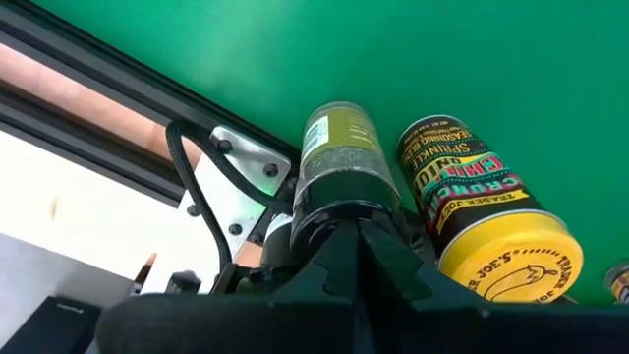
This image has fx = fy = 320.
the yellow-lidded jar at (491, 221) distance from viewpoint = 5 inches
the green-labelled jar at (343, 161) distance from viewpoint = 5 inches
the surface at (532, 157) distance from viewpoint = 8 inches
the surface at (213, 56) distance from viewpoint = 7 inches
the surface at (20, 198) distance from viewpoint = 9 inches
